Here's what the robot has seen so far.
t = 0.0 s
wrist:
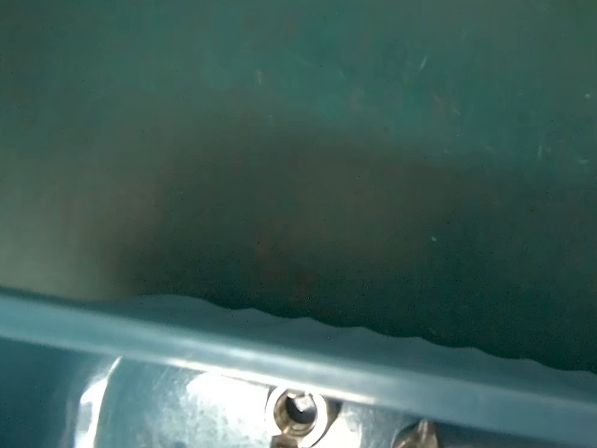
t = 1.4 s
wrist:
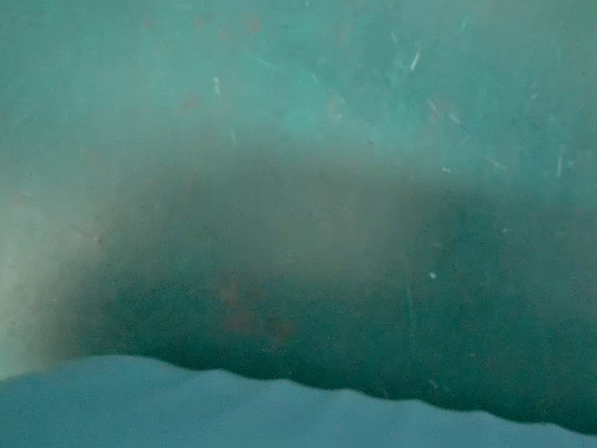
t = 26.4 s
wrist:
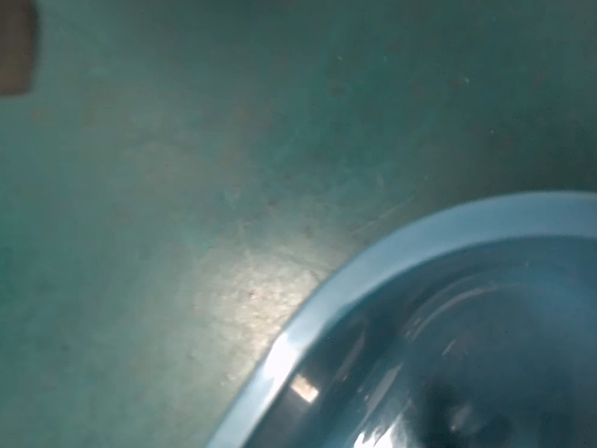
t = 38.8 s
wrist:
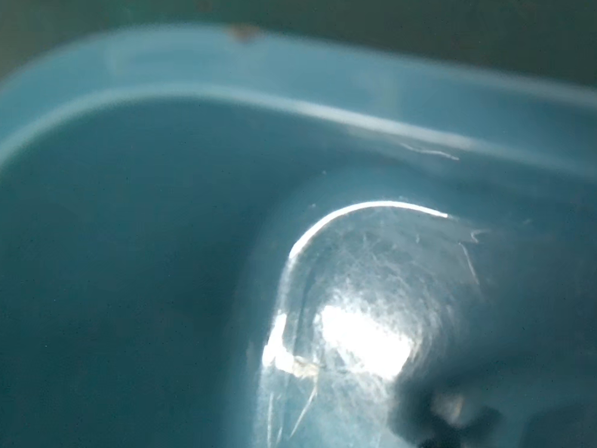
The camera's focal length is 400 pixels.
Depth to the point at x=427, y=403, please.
Around 4.0 inches.
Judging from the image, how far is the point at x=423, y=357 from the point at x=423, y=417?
I get 0.7 inches.
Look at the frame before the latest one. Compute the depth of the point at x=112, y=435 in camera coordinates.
6.1 inches.
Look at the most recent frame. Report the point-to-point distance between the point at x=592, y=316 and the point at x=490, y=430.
Roughly 1.6 inches.
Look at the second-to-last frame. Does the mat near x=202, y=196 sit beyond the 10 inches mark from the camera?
No
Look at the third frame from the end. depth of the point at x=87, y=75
Depth: 5.0 inches.
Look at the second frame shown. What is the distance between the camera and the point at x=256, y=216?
Estimated at 4.5 inches.
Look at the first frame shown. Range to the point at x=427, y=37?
Its depth is about 4.9 inches.
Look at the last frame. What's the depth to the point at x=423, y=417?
4.1 inches from the camera.
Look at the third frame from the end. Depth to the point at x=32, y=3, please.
The camera is 5.2 inches from the point at x=32, y=3.
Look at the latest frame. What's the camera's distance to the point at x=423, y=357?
Roughly 4.0 inches from the viewpoint.
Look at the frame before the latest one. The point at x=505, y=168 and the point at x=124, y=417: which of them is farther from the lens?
I'd go with the point at x=124, y=417.
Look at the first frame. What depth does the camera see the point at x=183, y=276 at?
Looks like 5.6 inches.
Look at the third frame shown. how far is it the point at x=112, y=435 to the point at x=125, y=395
The distance is about 0.6 inches.
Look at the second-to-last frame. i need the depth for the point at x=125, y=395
Its depth is about 6.1 inches.
